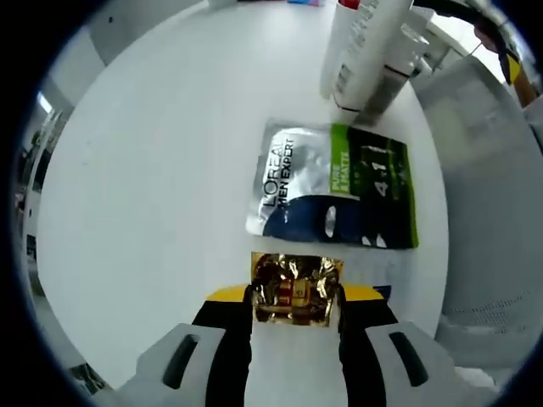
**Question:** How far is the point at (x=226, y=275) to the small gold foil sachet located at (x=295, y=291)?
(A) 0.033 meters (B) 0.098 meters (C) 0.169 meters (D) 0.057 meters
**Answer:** (D) 0.057 meters

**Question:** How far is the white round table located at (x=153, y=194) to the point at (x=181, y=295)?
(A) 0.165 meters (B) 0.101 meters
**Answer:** (B) 0.101 meters

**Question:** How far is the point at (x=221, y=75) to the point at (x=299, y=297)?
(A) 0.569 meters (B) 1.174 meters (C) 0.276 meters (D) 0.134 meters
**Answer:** (C) 0.276 meters

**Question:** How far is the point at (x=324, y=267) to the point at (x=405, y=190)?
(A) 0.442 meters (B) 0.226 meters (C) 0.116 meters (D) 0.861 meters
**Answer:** (C) 0.116 meters

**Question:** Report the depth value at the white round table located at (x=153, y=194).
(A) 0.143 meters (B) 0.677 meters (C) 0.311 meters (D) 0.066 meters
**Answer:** (A) 0.143 meters

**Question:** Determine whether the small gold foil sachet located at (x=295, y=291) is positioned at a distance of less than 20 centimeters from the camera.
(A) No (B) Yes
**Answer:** (B) Yes

